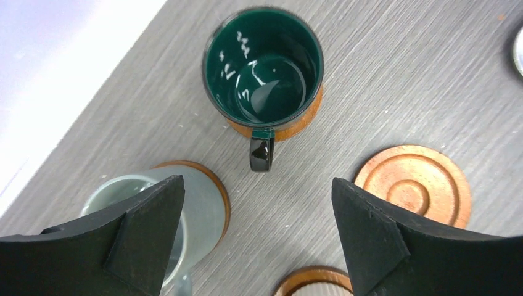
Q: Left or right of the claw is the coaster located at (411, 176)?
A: Right
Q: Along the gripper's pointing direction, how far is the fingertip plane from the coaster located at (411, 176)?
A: 6 cm
